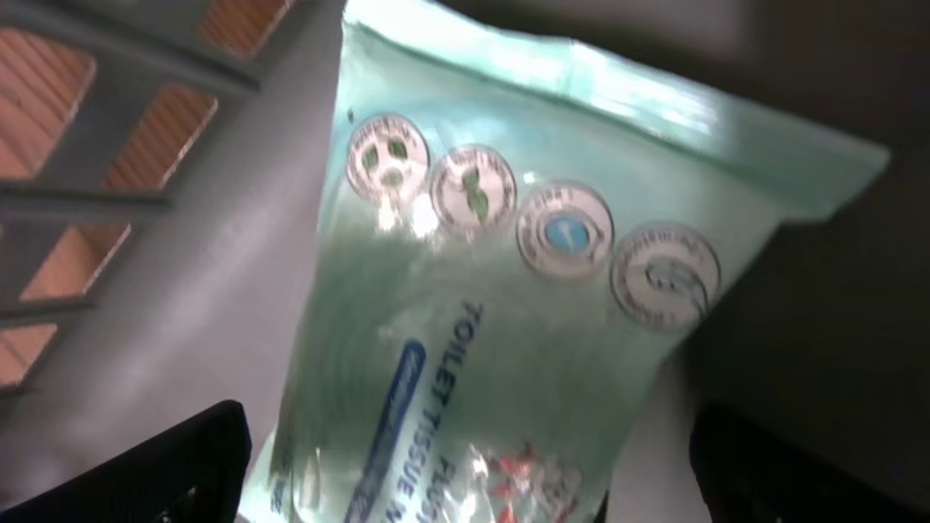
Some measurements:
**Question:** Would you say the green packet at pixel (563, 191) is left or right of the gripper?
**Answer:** Right, judging by the image.

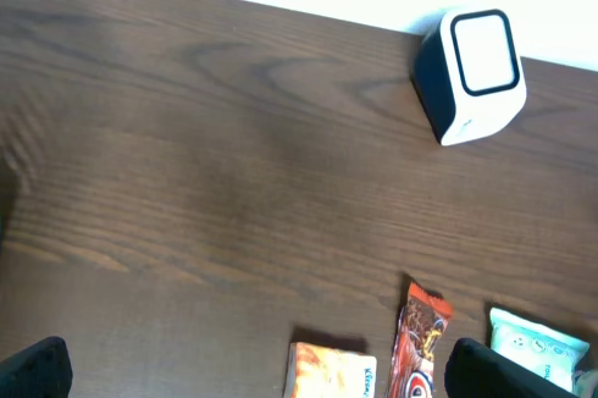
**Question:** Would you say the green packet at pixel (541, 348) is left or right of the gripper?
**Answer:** Right, judging by the image.

